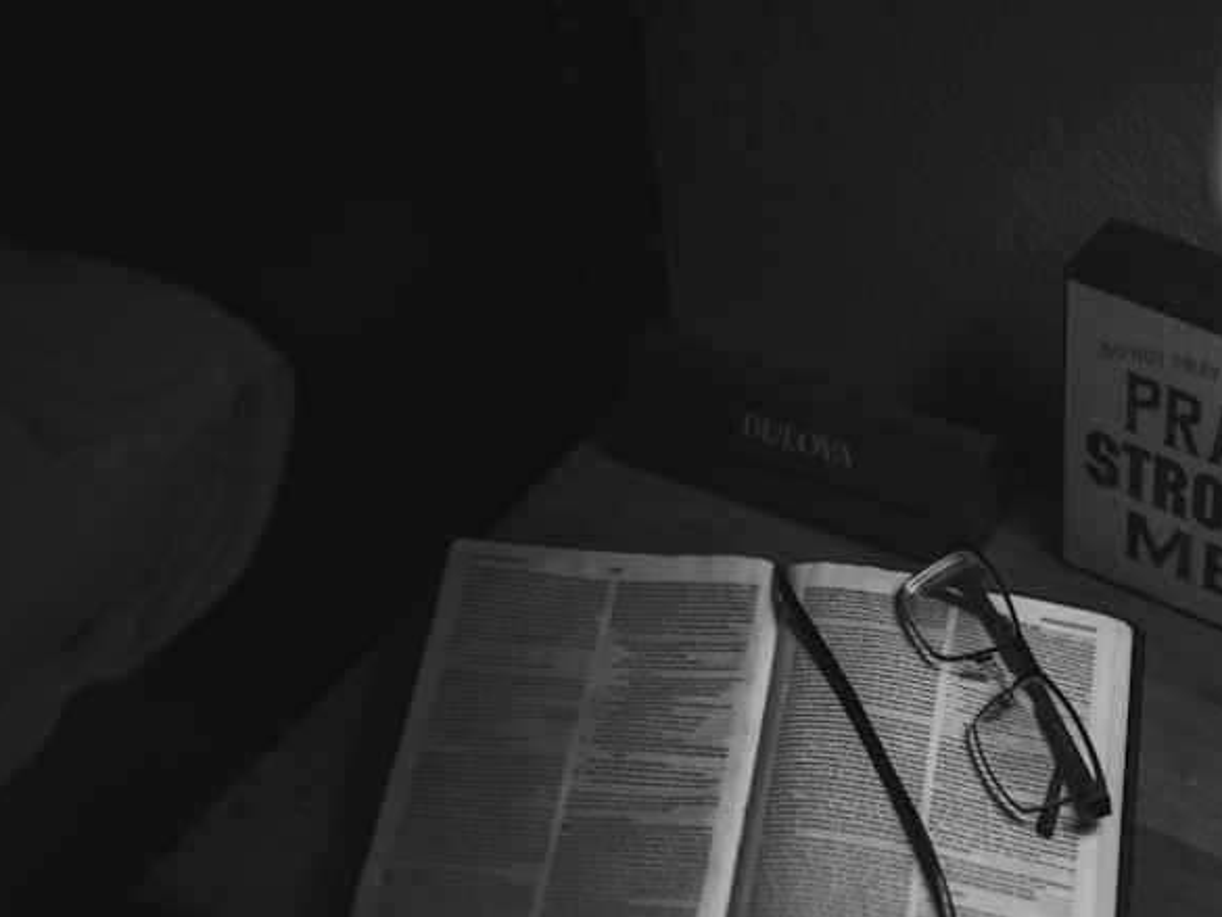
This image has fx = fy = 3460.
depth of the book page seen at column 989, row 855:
4.2 feet
